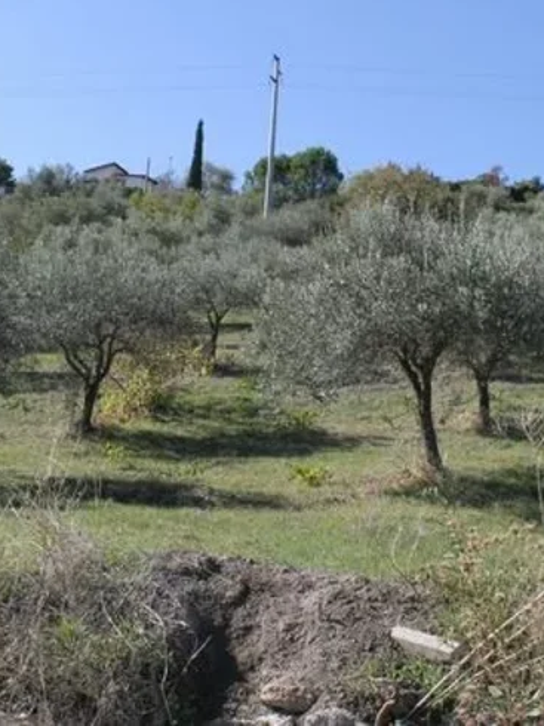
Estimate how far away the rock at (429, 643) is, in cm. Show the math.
Endpoints: (389, 633), (457, 654)
Real size ≈ 34.6 cm
Size in the image = √((457 - 389)² + (654 - 633)²) = 71 px
Focal length ≈ 1090 px
Distance = focal length × real size / size in the image = 1090 × 34.6 / 71 = 531.2 cm
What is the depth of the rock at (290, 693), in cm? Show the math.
Endpoints: (260, 687), (316, 701)
Real size ≈ 27.3 cm
Size in the image = √((316 - 260)² + (701 - 687)²) = 58 px
Distance = focal length × real size / size in the image = 1090 × 27.3 / 58 = 513.1 cm
